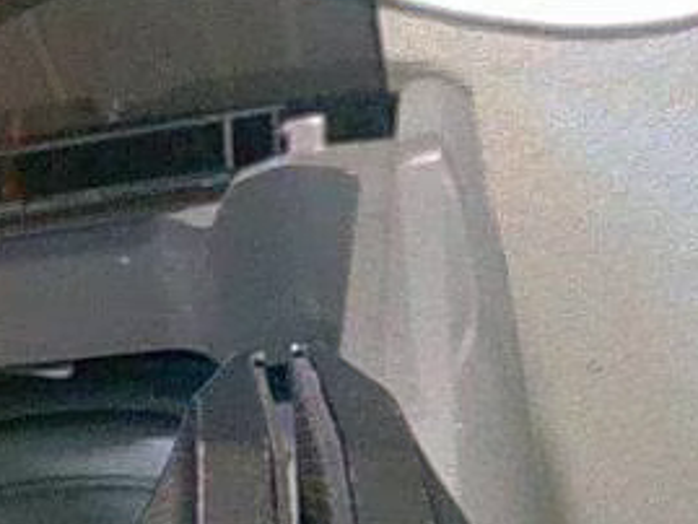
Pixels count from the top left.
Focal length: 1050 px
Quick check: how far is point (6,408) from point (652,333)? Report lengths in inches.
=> I'd say 14.1 in.
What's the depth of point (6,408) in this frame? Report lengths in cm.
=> 50.9 cm, roughly.
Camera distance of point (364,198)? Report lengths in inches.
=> Somewhere near 13.5 in.
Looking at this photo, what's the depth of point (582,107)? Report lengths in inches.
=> 23.0 in, roughly.
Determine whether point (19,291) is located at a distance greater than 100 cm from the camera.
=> no
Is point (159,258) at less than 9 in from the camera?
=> no
